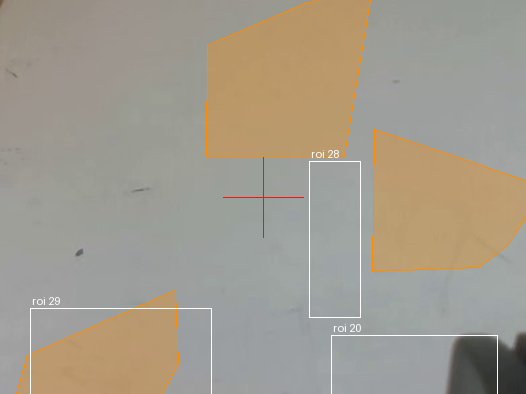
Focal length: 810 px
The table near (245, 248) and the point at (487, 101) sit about 0.15 m from each other.
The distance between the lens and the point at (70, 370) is 0.30 m.
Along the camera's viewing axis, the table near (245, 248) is 0.34 m out.
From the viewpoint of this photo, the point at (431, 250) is 0.33 m away.
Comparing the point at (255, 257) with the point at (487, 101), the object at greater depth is the point at (487, 101).
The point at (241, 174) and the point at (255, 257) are 0.06 m apart.
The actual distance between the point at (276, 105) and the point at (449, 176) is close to 0.10 m.
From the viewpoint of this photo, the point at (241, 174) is 0.38 m away.
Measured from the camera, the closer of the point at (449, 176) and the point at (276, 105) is the point at (449, 176).
